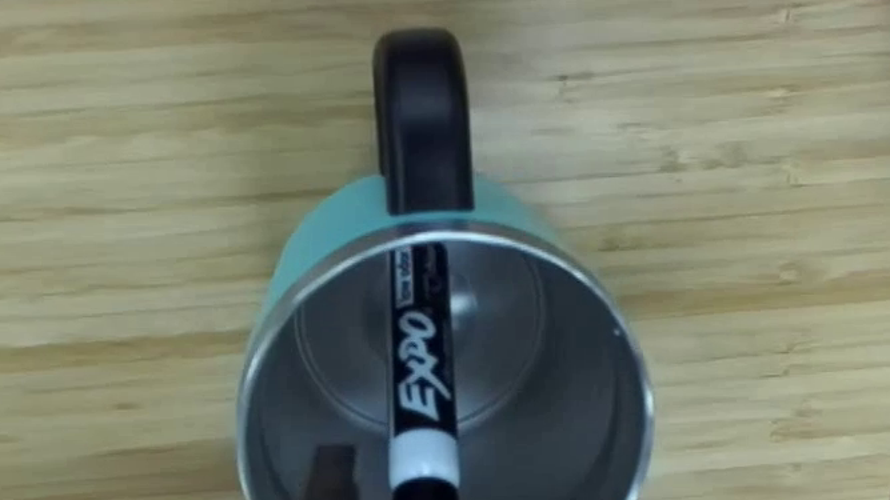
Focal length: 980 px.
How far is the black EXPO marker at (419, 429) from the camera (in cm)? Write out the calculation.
Physical span ≈ 1.5 cm
Endpoints: (391, 432), (457, 427)
Span in the image = √((457 − 391)² + (432 − 427)²) = 66 px
Depth = focal length × physical span / span in the image = 980 × 1.5 / 66 = 22.3 cm
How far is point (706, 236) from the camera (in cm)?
31.2
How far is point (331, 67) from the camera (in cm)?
28.8
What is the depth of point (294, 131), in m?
0.292
